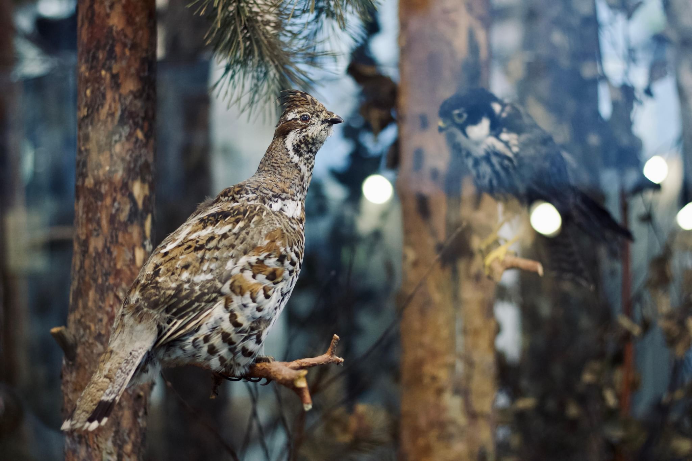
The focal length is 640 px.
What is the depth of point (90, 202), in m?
0.792
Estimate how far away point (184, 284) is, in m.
0.635
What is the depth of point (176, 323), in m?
0.632
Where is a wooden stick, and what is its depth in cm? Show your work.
Position in the image: (291, 373)
Edges: (212, 390), (343, 361)
Apparent size = sqrt((343 - 212)^2 + (390 - 361)^2) = 134 px
Actual size ≈ 12.0 cm
Depth = focal length * actual size / apparent size = 640 * 12.0 / 134 = 57.3 cm
